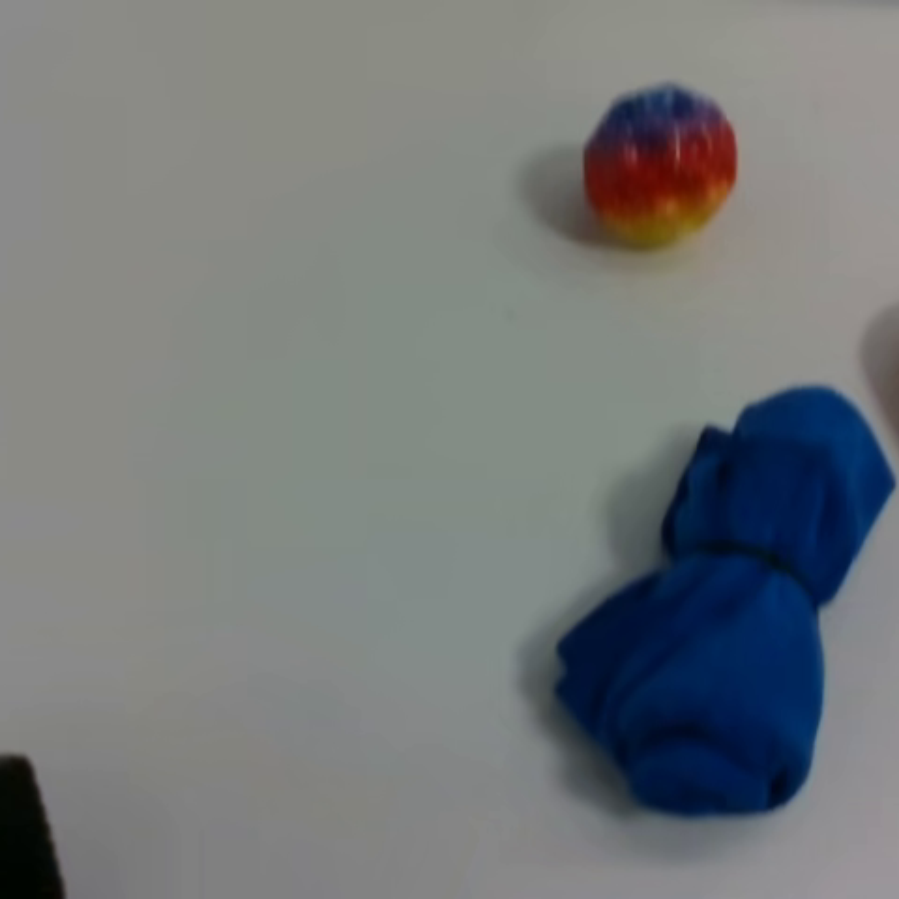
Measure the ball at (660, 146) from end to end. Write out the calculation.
Real span ≈ 7.2 cm
Edge pixels: (660, 87), (660, 244)
Apparent span = 244 − 87 = 157 px
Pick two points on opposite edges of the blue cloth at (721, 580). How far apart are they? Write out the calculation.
Real span ≈ 15.4 cm
Edge pixels: (653, 807), (777, 396)
Apparent span = √((777 − 653)² + (807 − 396)²) = 429 px
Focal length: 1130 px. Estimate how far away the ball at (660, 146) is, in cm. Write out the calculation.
Distance from the camera = focal length × real span / apparent span = 1130 × 7.2 / 157 = 51.8 cm
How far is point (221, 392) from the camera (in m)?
0.477
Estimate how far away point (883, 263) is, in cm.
56.2
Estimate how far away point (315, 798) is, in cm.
37.6
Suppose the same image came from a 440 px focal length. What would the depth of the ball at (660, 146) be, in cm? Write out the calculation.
Distance from the camera = focal length × real span / apparent span = 440 × 7.2 / 157 = 20.2 cm
